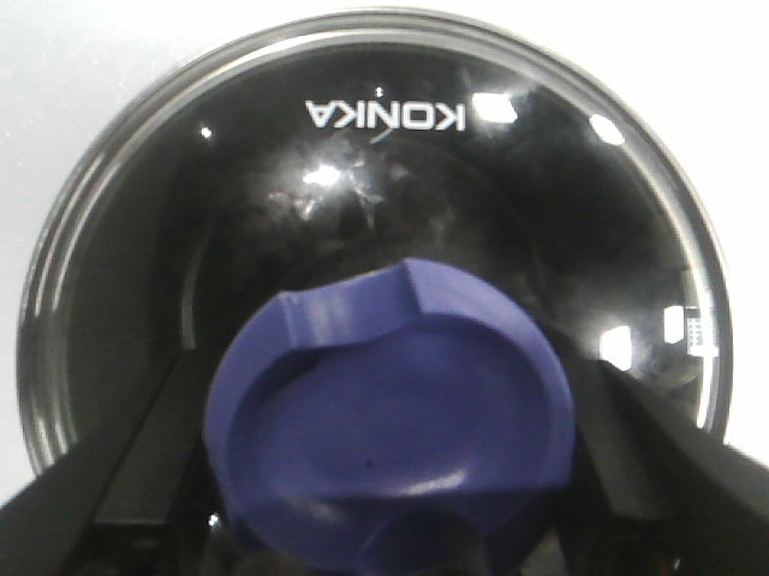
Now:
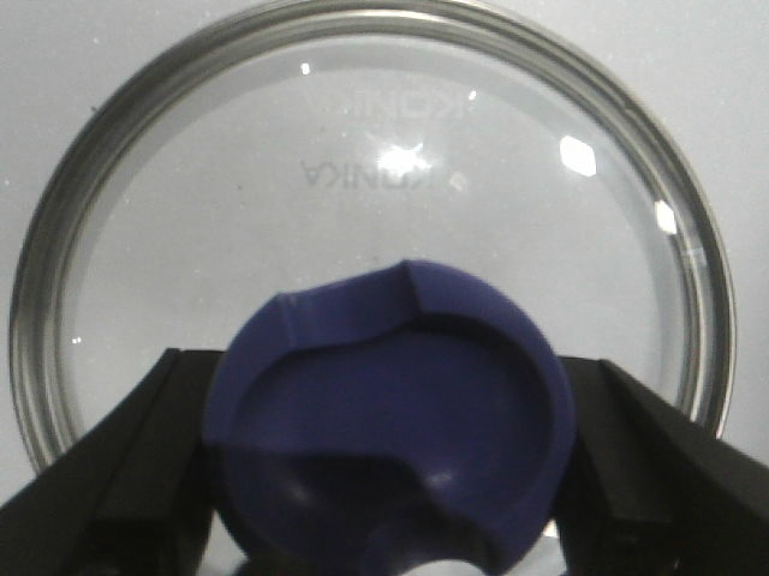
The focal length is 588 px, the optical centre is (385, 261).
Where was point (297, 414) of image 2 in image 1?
moved
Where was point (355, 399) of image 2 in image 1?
moved
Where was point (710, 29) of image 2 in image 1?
out of view
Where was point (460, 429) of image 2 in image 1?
moved
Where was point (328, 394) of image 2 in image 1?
moved
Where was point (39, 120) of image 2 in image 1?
out of view
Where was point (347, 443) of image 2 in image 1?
moved
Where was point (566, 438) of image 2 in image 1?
on the gripper
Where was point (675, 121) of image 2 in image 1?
out of view
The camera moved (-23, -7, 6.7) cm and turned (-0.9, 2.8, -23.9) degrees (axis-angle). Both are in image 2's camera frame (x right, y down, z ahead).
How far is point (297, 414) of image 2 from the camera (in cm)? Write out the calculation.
Match in image 1: it moved, so can't triangulate
Estimated depth ≈ 8.4 cm
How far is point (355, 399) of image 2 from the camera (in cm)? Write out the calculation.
Match in image 1: it moved, so can't triangulate
Estimated depth ≈ 8.5 cm
